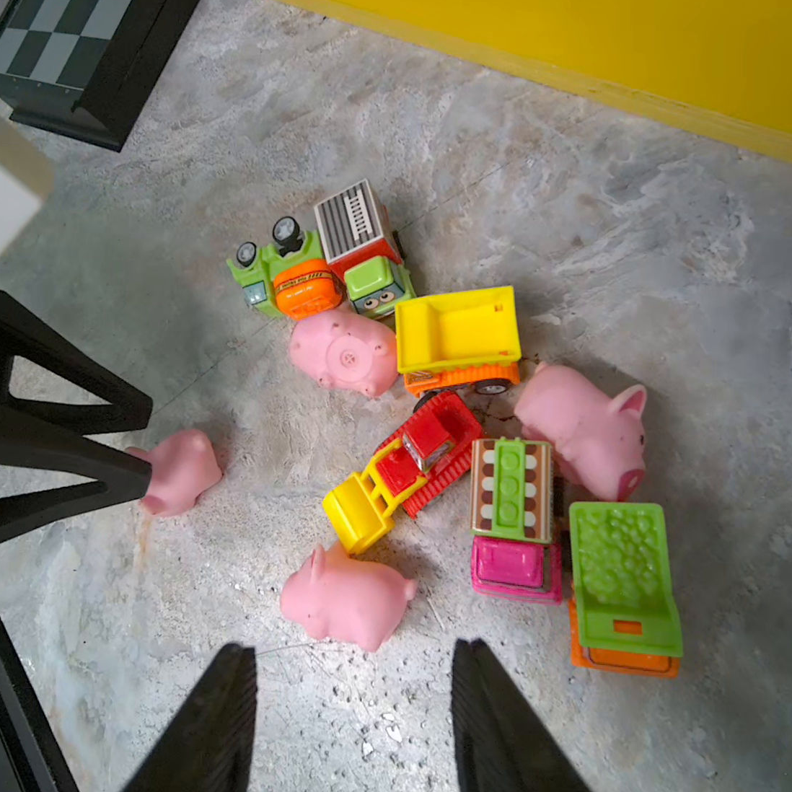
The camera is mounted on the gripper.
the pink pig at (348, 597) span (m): 0.040
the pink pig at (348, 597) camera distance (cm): 16.8
